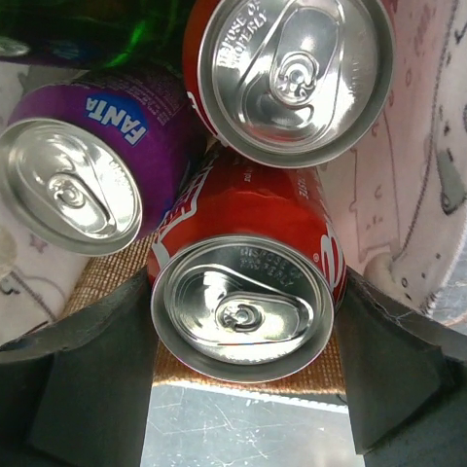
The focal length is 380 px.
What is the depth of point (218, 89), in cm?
11.0
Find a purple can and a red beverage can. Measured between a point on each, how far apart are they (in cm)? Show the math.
Purple can: pixel (94, 155), depth ≈ 11.9 cm
Red beverage can: pixel (248, 274), depth ≈ 10.9 cm
Offset across the image ≈ 6.1 cm
Depth offset = 11.9 - 10.9 = 1.0 cm
Total distance = √(offset across the image² + depth offset²) = √(6.1² + 1.0²) = 6.2 cm
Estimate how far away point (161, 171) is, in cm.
13.1
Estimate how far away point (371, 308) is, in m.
0.098
